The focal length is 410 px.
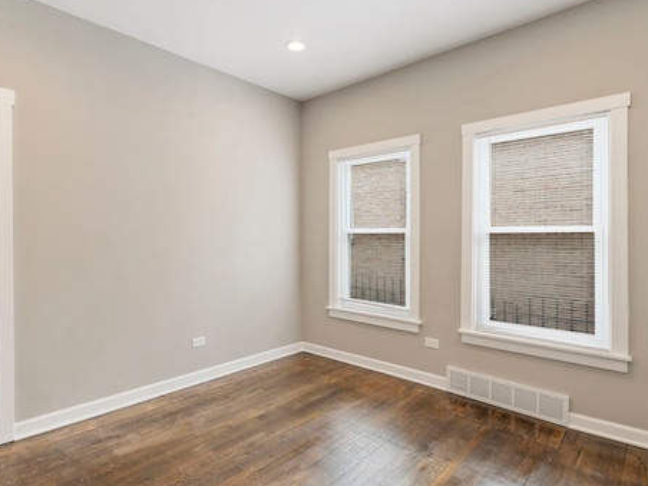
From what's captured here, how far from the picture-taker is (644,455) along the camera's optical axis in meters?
2.64

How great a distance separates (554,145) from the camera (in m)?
3.17

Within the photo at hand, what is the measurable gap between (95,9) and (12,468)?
3063mm

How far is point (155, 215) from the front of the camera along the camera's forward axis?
11.1 ft

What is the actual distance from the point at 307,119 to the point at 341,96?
0.54 meters

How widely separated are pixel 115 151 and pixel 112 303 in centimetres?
120

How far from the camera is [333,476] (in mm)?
2316

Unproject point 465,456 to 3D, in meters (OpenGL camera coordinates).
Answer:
(0.87, -1.32, -2.57)

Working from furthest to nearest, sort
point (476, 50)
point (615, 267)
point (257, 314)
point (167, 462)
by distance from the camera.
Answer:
point (257, 314) > point (476, 50) > point (615, 267) > point (167, 462)

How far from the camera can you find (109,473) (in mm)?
2261

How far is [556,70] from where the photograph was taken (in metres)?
3.06

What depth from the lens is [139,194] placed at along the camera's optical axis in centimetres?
328

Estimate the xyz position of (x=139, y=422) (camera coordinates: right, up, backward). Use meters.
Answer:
(-1.37, -1.32, -2.92)

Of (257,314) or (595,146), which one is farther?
(257,314)

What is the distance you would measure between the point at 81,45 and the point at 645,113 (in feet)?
12.9

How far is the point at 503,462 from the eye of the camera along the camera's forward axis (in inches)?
98.9

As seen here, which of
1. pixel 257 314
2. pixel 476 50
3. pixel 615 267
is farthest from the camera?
pixel 257 314

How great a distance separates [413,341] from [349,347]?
80 cm

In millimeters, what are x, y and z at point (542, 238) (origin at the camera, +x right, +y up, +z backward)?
(1681, 34, -3242)

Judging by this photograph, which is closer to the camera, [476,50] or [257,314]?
[476,50]

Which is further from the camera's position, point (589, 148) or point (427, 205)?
point (427, 205)

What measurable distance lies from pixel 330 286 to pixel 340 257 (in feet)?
1.12

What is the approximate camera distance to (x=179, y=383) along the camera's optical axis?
3.56m
